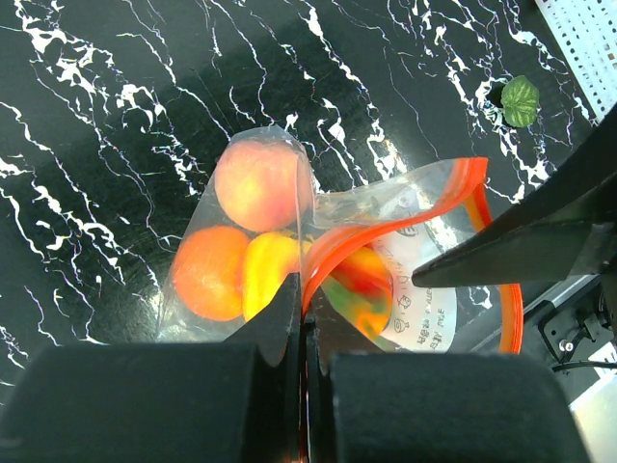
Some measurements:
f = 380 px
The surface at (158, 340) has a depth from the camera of 35.6cm.
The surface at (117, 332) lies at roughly 35.1cm from the camera.
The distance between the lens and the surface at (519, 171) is 42.3cm.
